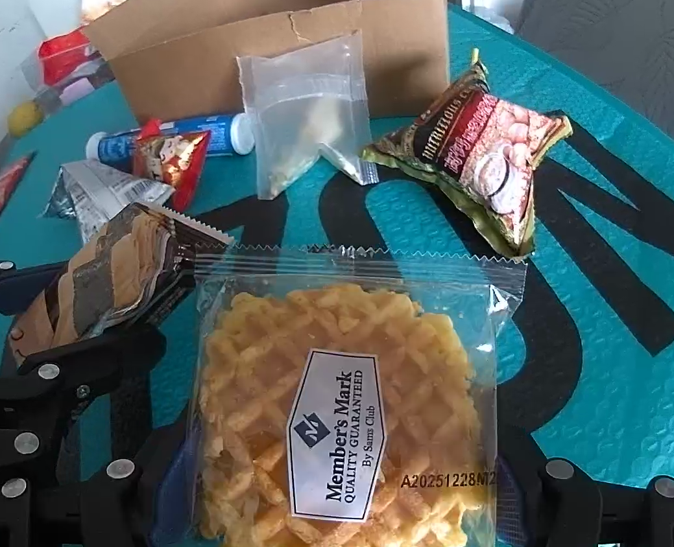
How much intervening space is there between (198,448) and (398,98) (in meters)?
0.229

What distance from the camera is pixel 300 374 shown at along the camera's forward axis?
0.309 ft

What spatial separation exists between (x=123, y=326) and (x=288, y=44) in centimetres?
18.3

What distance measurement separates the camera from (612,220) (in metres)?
0.168

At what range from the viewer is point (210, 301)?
0.116 metres

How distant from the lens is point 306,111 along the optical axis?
199 millimetres

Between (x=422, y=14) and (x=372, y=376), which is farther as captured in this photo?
(x=422, y=14)

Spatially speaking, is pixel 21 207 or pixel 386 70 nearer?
pixel 386 70

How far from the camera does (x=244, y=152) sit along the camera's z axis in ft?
0.815

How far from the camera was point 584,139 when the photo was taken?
0.690 ft

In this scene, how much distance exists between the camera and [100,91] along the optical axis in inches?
16.80

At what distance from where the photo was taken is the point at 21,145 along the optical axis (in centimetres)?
40.7

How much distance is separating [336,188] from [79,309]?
14.4cm

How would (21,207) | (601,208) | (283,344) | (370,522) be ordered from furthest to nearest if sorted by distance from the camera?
(21,207), (601,208), (283,344), (370,522)

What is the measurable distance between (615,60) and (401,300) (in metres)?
0.500

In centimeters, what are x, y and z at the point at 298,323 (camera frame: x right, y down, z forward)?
(-1.0, 1.3, 10.3)

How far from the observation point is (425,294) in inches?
4.33

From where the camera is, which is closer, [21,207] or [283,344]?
[283,344]

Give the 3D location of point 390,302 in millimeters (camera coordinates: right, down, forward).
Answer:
(15, 8, 107)

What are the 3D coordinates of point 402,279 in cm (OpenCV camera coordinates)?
(1.9, 0.2, 11.3)

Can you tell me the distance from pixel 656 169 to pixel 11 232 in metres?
0.504

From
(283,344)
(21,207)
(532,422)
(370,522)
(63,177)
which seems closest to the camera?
(370,522)
